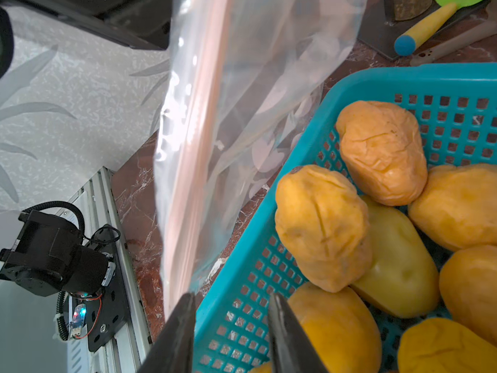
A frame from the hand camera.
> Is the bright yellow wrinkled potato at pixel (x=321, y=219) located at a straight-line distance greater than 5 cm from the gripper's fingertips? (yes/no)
Yes.
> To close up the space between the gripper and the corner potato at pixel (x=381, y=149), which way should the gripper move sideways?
Right.
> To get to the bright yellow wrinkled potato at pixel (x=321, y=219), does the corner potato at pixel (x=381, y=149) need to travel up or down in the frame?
Down.
